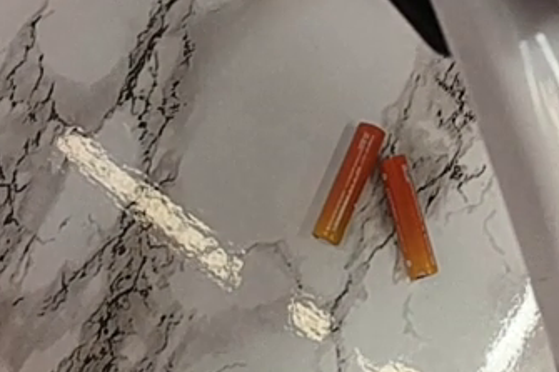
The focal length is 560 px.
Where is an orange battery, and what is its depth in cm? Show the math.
Location: (361, 159)
Edges: (325, 241), (375, 126)
Span in the image = √((375 − 325)² + (241 − 126)²) = 125 px
Actual span ≈ 4.3 cm
Distance from the camera = focal length × actual span ÷ span in the image = 560 × 4.3 ÷ 125 = 19.3 cm
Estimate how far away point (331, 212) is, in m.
0.18
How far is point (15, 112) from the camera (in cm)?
18.6
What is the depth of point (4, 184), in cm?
17.9
